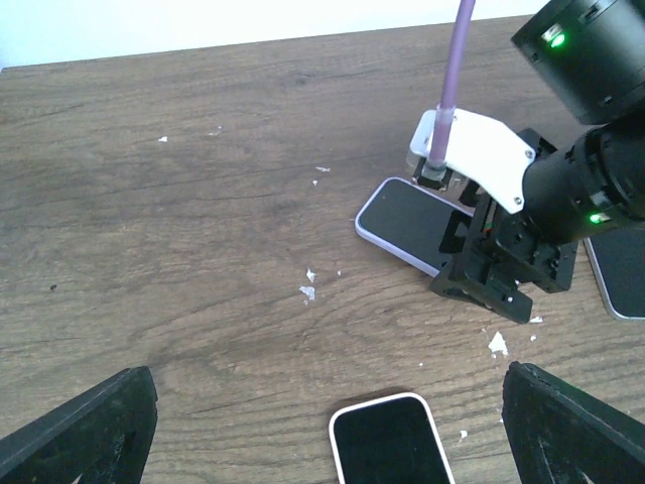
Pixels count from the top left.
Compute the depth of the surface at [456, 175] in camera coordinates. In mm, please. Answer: approximately 258 millimetres
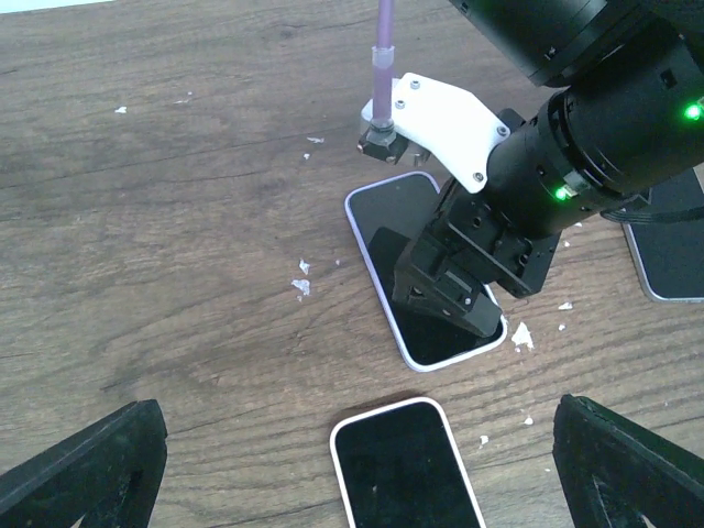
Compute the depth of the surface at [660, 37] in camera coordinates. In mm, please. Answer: approximately 144 millimetres
